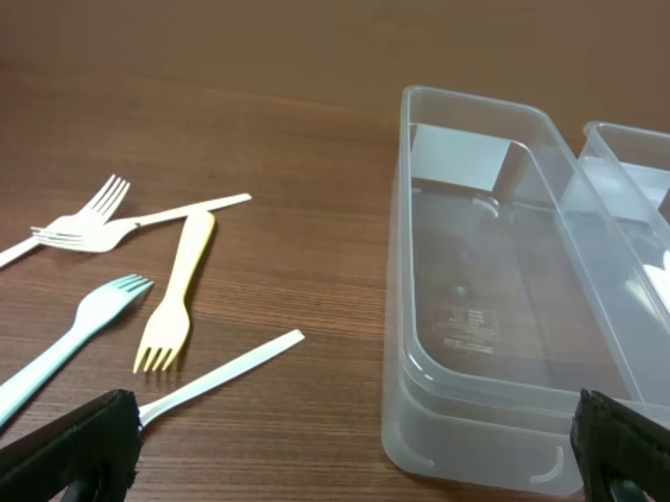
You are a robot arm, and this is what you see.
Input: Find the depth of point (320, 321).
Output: In camera coordinates, point (320, 321) has a depth of 31 cm.
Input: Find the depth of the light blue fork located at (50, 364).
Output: In camera coordinates, the light blue fork located at (50, 364) has a depth of 26 cm.
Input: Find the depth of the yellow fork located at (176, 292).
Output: In camera coordinates, the yellow fork located at (176, 292) has a depth of 31 cm.
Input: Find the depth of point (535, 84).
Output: In camera coordinates, point (535, 84) has a depth of 56 cm.
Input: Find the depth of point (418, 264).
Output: In camera coordinates, point (418, 264) has a depth of 37 cm.
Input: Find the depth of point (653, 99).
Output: In camera coordinates, point (653, 99) has a depth of 56 cm.
